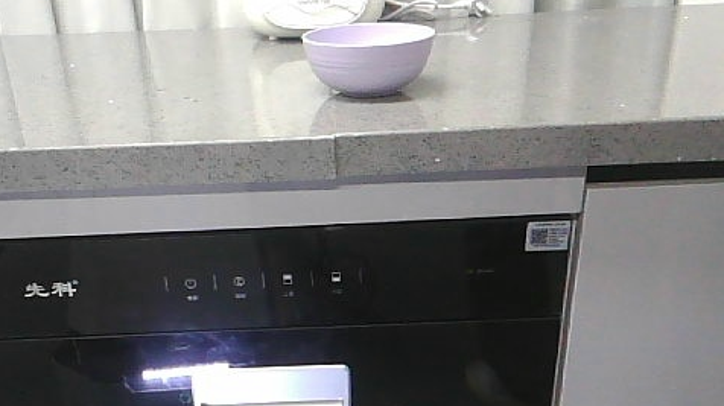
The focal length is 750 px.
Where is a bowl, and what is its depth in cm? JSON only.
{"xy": [364, 60], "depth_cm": 72.1}
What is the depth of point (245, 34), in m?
1.160
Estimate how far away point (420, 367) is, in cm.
77.9
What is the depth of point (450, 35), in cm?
106.6
